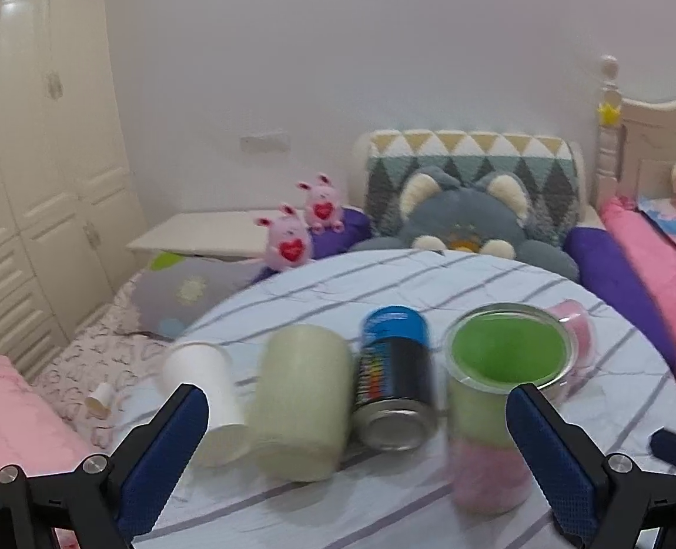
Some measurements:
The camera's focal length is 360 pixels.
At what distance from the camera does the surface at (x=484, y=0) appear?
33.1 inches
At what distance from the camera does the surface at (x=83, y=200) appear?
59.3 inches
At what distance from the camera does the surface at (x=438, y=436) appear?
10.1 inches
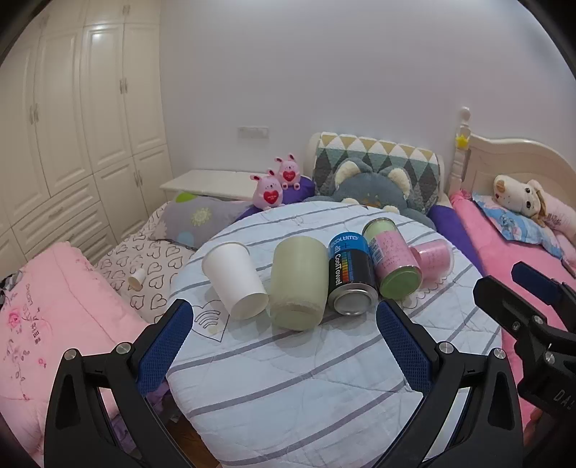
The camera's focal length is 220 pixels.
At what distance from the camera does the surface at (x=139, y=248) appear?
43.5 inches
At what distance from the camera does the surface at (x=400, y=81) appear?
32.9 inches
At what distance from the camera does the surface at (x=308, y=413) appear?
6.5 inches
